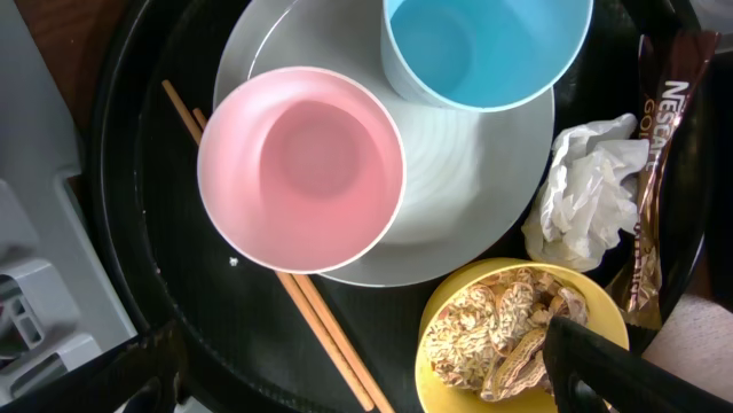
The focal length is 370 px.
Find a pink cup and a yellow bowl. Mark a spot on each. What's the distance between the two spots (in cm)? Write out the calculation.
Pink cup: at (301, 156), depth: about 21.6 cm
Yellow bowl: at (447, 395), depth: about 23.5 cm
Gap in the image plane: about 17.3 cm
Depth gap = 23.5 - 21.6 = 1.9 cm
Distance = sqrt(gap in the image plane^2 + depth gap^2) = sqrt(17.3^2 + 1.9^2) = 17.4 cm
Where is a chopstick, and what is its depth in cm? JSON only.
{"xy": [299, 286], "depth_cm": 23.5}
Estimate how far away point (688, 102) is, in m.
0.20
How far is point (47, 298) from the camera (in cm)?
17.0
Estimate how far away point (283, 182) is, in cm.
21.4
